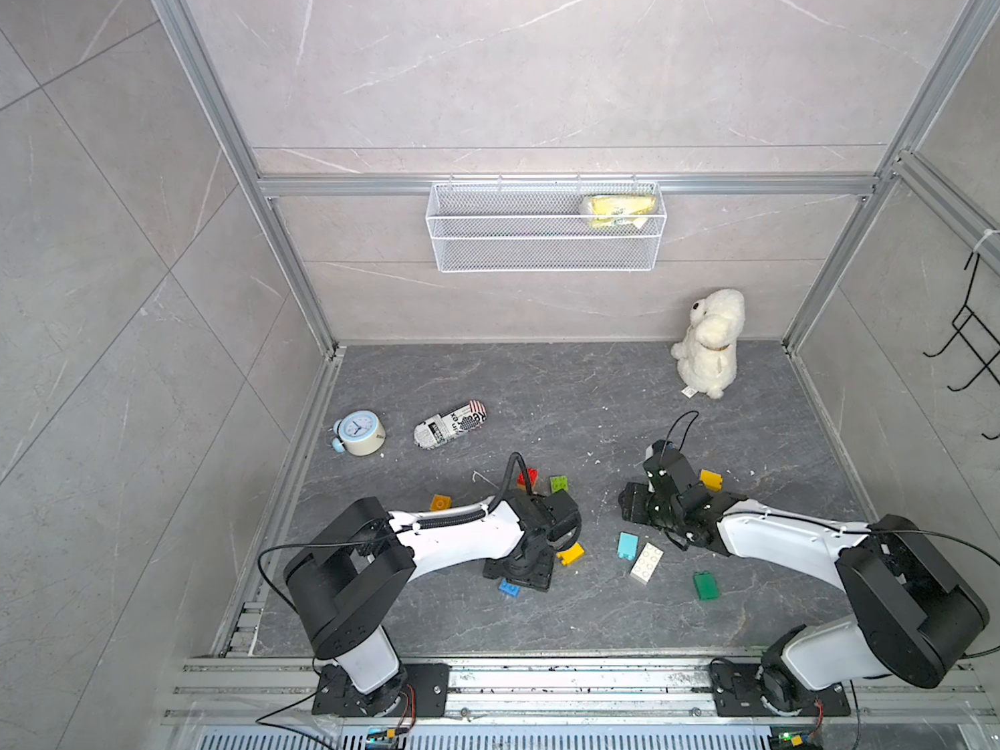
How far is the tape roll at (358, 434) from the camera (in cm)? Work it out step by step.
Opposite edges: (333, 434), (384, 434)
True span ≈ 10.3 cm
Apparent span = 384 - 333 = 51 px
Focal length ≈ 490 px
Distance = focal length · true span / apparent span = 490 · 10.3 / 51 = 99.0 cm
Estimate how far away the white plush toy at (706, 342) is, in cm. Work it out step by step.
Opposite edges: (699, 392), (713, 291)
True span ≈ 22.6 cm
Apparent span = √((713 - 699)² + (392 - 291)²) = 102 px
Distance = focal length · true span / apparent span = 490 · 22.6 / 102 = 108.6 cm
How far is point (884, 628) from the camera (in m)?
0.447
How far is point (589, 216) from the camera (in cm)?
88.3
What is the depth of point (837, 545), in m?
0.493
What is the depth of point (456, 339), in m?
1.263
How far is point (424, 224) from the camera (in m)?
0.869
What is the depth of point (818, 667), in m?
0.597
